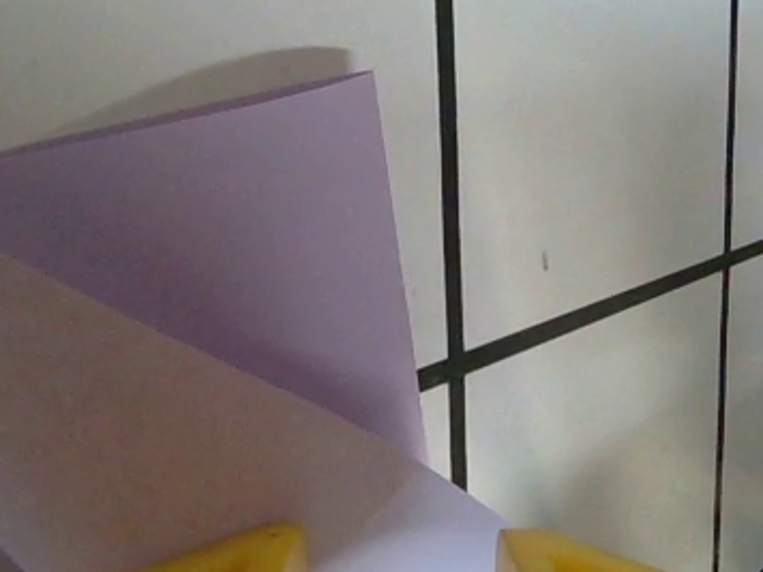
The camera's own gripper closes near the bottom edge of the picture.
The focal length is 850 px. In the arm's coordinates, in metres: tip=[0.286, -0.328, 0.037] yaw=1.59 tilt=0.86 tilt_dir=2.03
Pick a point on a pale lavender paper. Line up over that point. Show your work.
Pale lavender paper: pixel (230, 223)
Going straight down, the gripper lands at: (331, 536)
Error right in the picture: about -0.003 m
Error up in the picture: about 0.036 m
Picture right, in the arm's axes = (cos(yaw), sin(yaw)) = (cos(1.59), sin(1.59)) = (-0.019, 1.000)
Picture up, in the arm's axes = (-sin(yaw), cos(yaw)) = (-1.000, -0.019)
Move = error right * picture right + error up * picture up = -0.003 * (-0.019, 1.000) + 0.036 * (-1.000, -0.019) = (-0.036, -0.004) m
Target = tip + move = (0.286, -0.328) + (-0.036, -0.004) = (0.250, -0.332) m
Distance to move = sqrt((-0.036)^2 + (-0.004)^2) = 0.036 m
Lined up before moving (within 0.02 m)? 0.036 >= 0.02, so no
